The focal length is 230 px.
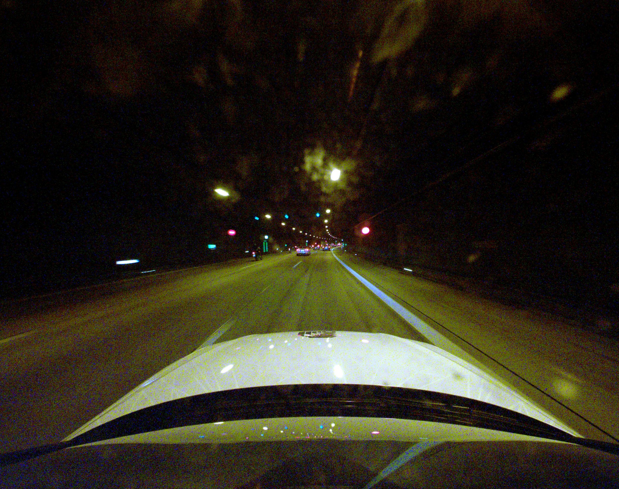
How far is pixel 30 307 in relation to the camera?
5.86 meters

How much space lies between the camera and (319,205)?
76.4 ft

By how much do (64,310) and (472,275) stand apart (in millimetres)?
12025

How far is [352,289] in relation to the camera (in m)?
7.76

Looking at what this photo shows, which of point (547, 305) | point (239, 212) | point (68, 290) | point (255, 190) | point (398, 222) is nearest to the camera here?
point (547, 305)

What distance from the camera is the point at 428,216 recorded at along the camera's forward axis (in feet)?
37.9

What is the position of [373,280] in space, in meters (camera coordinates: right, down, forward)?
(2.47, 1.53, 9.53)

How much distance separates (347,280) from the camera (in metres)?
9.60

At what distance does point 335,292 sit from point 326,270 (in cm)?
644

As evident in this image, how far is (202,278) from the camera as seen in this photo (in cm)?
1074

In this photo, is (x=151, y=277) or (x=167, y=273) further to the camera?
(x=167, y=273)

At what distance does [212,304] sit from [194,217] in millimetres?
16090

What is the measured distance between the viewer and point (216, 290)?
25.3ft

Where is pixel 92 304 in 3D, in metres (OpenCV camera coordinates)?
(-5.78, 1.59, 6.05)

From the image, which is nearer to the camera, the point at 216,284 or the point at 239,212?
the point at 216,284

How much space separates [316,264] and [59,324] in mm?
14219

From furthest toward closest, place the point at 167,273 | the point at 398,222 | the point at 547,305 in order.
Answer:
1. the point at 398,222
2. the point at 167,273
3. the point at 547,305

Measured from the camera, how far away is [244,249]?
31.7m

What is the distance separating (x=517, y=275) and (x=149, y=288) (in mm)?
11844

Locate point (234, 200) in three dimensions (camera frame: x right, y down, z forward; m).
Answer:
(-7.08, -3.74, 20.61)

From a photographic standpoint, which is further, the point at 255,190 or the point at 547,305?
the point at 255,190

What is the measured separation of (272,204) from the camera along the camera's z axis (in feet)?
73.3

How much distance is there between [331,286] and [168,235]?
44.5ft
